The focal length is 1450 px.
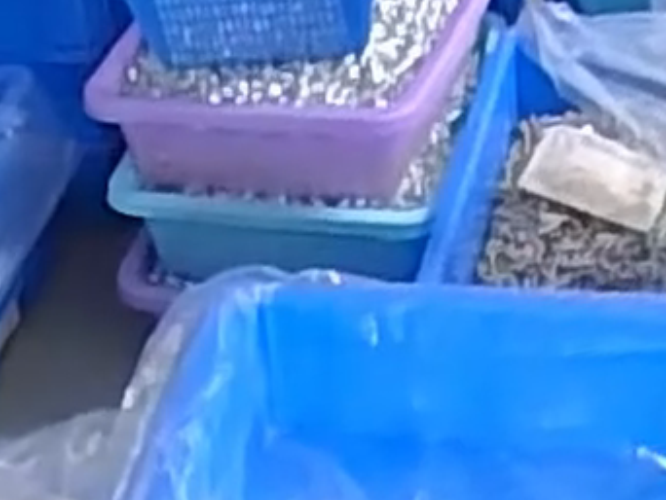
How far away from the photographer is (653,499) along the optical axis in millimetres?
848

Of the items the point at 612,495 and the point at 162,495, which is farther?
the point at 612,495

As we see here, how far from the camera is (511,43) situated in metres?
1.328

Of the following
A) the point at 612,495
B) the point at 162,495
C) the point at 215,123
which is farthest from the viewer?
the point at 215,123

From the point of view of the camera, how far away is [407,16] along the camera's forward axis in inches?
46.96

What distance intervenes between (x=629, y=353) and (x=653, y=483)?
0.284 ft

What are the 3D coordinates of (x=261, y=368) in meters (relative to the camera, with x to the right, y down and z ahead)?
(-0.041, 0.068, 0.847)

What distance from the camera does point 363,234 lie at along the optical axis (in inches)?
45.33

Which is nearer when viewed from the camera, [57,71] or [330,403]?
[330,403]

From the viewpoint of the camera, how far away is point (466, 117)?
125.3 centimetres

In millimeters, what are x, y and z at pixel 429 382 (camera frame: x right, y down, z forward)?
(54, 75, 845)

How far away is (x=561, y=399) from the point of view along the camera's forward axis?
2.768 ft

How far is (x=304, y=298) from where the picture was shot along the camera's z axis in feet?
2.795

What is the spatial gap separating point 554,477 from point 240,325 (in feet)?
0.644

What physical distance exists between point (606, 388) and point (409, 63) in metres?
0.399

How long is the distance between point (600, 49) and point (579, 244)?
220 millimetres

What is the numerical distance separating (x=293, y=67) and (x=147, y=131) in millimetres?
136

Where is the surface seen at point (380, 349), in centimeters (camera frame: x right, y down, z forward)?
(2.7, 5.6, 84.3)

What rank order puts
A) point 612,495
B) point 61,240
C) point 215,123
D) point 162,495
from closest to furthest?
point 162,495
point 612,495
point 215,123
point 61,240

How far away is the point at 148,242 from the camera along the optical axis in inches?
50.14

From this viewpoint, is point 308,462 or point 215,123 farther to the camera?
point 215,123

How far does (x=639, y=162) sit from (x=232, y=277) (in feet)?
1.646

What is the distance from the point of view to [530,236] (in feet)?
3.943
